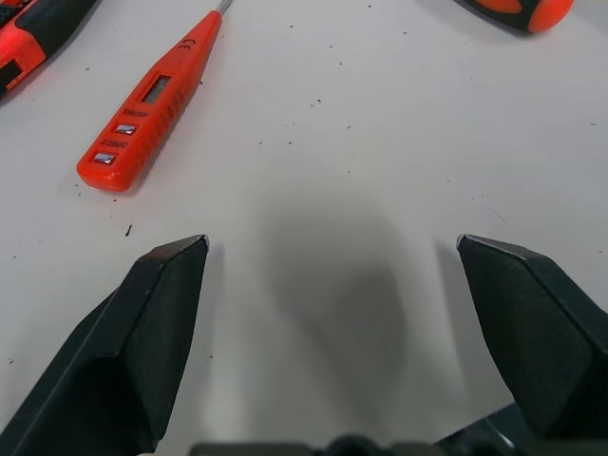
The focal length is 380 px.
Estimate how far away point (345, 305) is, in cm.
11.0
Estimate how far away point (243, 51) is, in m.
0.159
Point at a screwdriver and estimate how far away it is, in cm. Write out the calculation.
Position in the image: (140, 127)
Endpoints: (143, 79), (183, 110)
Size in pixels = √((183 - 143)² + (110 - 79)²) = 51 px
Physical size ≈ 1.9 cm
Depth = focal length · physical size / size in pixels = 380 · 1.9 / 51 = 14.2 cm
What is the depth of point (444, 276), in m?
0.113
